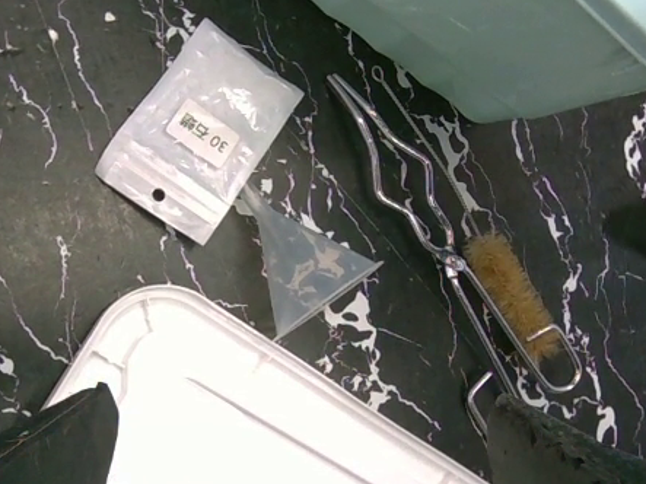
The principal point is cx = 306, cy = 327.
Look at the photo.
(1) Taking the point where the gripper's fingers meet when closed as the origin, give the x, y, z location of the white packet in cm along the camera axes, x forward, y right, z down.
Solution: (14.0, -4.8, -10.5)
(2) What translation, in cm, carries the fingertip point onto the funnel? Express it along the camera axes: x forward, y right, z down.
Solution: (18.0, 0.7, -4.8)
